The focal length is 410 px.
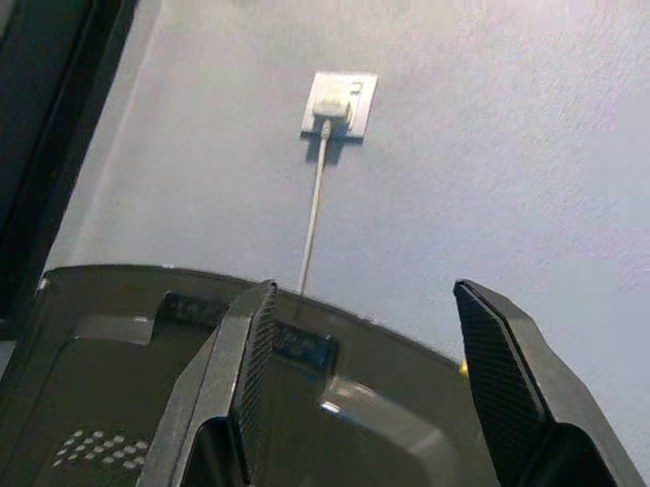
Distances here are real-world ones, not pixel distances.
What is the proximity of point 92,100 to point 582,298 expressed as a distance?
2.246 feet

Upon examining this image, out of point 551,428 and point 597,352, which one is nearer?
point 551,428

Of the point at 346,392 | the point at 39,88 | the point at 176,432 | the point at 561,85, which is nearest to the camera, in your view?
the point at 176,432

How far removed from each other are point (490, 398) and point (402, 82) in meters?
0.483

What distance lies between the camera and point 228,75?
58.5cm

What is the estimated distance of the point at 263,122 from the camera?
549 millimetres

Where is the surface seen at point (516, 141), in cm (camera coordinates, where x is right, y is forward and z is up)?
(20.9, 44.8, 10.6)

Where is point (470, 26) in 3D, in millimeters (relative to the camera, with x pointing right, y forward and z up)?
(181, 511, 265)

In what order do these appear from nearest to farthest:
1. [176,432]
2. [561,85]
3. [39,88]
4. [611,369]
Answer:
1. [176,432]
2. [611,369]
3. [561,85]
4. [39,88]

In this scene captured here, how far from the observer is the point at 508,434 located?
0.262ft

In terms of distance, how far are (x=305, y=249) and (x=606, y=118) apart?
0.352 m

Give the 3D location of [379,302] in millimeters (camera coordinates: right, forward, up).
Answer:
(58, 441, -69)

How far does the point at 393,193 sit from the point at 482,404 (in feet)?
1.287

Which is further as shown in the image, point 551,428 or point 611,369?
point 611,369

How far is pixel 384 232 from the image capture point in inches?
18.16

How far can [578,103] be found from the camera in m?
0.443

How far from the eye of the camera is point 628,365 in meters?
0.368

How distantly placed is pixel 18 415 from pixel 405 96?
0.494m

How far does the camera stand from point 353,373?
27.0 centimetres

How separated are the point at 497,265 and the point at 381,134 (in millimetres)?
201

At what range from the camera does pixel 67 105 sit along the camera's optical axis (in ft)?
1.951

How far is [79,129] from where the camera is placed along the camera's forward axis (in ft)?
1.974

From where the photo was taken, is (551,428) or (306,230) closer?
(551,428)
